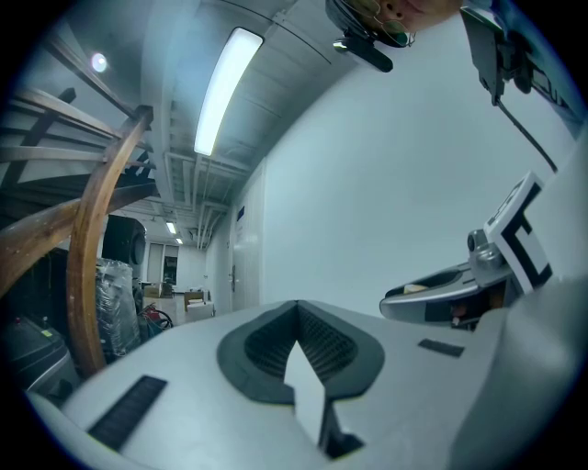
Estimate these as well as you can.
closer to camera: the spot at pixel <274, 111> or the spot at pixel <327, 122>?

the spot at pixel <327, 122>

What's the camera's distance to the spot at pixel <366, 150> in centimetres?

43.9 centimetres

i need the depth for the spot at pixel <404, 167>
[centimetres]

33.2 centimetres

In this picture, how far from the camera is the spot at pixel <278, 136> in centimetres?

106.9 centimetres

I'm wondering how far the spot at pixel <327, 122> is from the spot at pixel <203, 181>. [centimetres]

205.7 centimetres

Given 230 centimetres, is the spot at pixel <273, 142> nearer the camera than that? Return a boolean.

true

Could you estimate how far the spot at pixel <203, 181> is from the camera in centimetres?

186.8 centimetres

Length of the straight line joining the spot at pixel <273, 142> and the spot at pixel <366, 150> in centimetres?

99.9 centimetres

